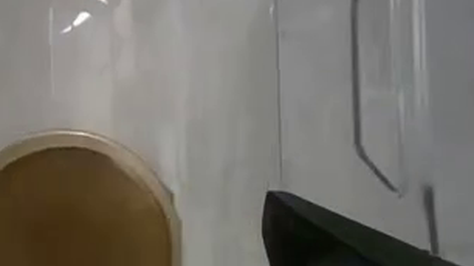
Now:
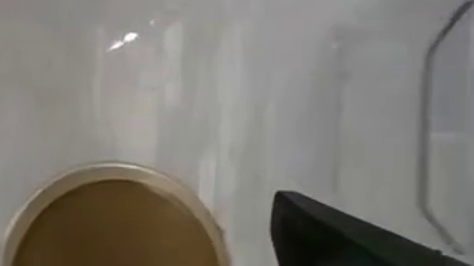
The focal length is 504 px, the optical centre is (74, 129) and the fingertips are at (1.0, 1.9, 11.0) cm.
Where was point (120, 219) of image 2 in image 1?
[69, 187]
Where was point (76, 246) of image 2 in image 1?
[23, 217]
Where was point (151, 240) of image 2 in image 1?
[95, 205]
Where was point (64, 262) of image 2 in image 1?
[11, 234]
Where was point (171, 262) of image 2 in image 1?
[121, 228]
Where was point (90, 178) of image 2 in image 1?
[36, 147]
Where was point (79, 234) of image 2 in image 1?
[28, 205]
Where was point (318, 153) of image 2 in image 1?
[261, 113]
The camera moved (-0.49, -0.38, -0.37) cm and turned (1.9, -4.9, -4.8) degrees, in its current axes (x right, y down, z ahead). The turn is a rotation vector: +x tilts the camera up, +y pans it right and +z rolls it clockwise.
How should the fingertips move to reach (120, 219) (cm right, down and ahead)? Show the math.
Same point in image 1: (69, 187)
Lens distortion: small
Corrected for the turn = (69, 187) rotated by (-1.9, 4.9, 4.8) degrees = (107, 205)
Shift in y = 205 - 219 = -14 px
Pixels from centre = 205 - 129 = 76 px
Depth = (focal length × move down - pixels from centre × move ahead) / shift = (504 × (-0.38) - 76 × (-0.37)) / (-14) = (-191.52 - (-28.12)) / (-14) = -163.4 / (-14) = 11.7 cm
Right of the camera = (x - centre x) × depth / focal length = (120 - 74) × 11.7 / 504 = 1.1 cm
Down from the camera = (y - centre y) × depth / focal length = (219 - 129) × 11.7 / 504 = 2.1 cm
From the fingertips = (right, down, depth) - fingertips = (1.1, 2.1, 11.7) - (1.0, 1.9, 11.0) = (0.1, 0.2, 0.7) cm
Is that point where the fingertips would close? maybe
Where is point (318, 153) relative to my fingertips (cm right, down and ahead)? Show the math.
Same point in image 1: (261, 113)
Lens distortion: small
Corrected for the turn = (261, 113) rotated by (-1.9, 4.9, 4.8) degrees = (312, 148)
Shift in x = 312 - 318 = -6 px, too small to triangulate
Depth by eye ≈ 23.7 cm
Right of the camera = (x - centre x) × depth / focal length = (318 - 74) × 23.7 / 504 = 11.5 cm
Down from the camera = (y - centre y) × depth / focal length = (153 - 129) × 23.7 / 504 = 1.1 cm
From the fingertips = (right, down, depth) - fingertips = (11.5, 1.1, 23.7) - (1.0, 1.9, 11.0) = (10.5, -0.8, 12.7) cm
Is that point where the fingertips would close? no
